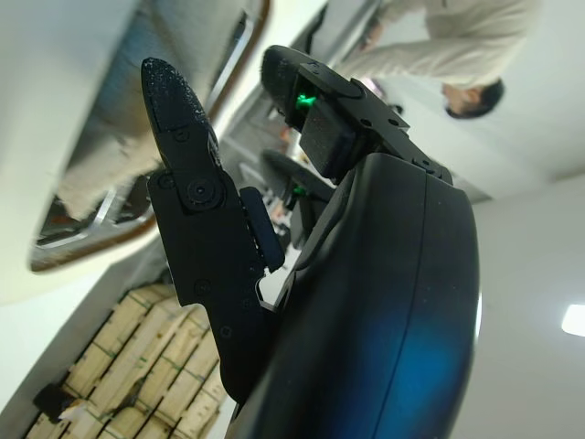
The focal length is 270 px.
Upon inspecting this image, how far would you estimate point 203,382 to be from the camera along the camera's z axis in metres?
3.067

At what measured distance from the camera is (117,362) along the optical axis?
261.2 centimetres

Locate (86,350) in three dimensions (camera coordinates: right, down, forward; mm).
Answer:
(-1950, 1359, 2717)

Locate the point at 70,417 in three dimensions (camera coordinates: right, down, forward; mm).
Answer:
(-1960, 1887, 2480)

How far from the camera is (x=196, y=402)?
3.007m

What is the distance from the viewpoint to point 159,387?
301.6 cm

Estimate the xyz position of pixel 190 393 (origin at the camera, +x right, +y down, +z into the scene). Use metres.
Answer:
(-1.007, 1.982, 3.030)

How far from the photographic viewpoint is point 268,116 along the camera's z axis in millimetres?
2978

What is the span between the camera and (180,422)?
2.946m

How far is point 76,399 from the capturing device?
2492mm

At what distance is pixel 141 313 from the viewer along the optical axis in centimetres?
276.7

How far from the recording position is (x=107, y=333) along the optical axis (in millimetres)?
2715
